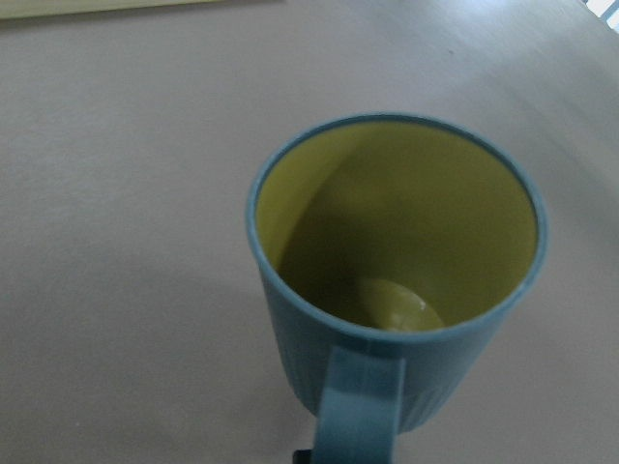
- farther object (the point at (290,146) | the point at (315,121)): The point at (315,121)
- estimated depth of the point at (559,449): 266 mm
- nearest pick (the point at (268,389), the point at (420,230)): The point at (420,230)
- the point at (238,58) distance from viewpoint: 345 mm
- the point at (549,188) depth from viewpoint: 441 mm
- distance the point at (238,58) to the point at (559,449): 341 mm
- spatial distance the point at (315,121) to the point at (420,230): 194 mm
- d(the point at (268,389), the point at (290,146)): 123 mm
